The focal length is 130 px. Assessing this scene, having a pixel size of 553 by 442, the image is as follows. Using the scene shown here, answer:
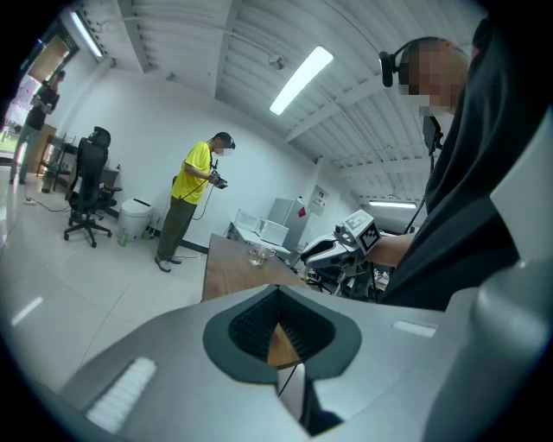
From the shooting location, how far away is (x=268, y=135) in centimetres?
236.2

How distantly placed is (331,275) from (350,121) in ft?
9.498

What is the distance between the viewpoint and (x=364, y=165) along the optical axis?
2392mm

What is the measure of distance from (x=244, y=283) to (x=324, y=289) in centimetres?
286.7

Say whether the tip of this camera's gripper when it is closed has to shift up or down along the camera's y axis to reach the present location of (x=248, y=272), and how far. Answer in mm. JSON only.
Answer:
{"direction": "down", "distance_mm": 213}

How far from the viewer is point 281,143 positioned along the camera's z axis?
2.500 meters

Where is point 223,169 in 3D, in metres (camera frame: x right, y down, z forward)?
(-0.923, -0.888, 2.120)

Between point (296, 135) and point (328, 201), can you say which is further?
point (328, 201)

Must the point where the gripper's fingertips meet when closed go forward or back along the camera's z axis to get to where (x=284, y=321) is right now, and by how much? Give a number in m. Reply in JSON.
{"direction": "back", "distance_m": 0.019}

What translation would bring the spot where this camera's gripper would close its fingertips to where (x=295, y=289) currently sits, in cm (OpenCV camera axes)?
(0.8, 0.3, -1.2)

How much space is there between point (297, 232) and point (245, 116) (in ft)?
8.121

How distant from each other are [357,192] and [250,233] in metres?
3.640

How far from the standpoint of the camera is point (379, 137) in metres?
1.569

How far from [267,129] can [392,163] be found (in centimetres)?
250.4

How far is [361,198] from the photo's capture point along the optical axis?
3738 millimetres

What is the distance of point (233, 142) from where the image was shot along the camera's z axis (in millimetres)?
1421

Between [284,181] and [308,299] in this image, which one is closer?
[308,299]

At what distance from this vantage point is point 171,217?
120.6cm

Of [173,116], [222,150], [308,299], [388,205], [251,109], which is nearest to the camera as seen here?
[308,299]

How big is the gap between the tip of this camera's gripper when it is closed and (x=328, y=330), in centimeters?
5.8

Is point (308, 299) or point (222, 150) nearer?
point (308, 299)

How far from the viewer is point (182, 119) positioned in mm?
1668

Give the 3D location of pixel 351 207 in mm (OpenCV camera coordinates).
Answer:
(2301, -378, 3649)

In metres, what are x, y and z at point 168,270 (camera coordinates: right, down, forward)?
(-1.289, 0.614, 1.255)

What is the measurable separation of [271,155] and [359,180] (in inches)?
92.36

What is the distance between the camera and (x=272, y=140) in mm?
2412

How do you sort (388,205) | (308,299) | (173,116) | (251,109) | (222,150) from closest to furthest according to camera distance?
1. (308,299)
2. (222,150)
3. (173,116)
4. (251,109)
5. (388,205)
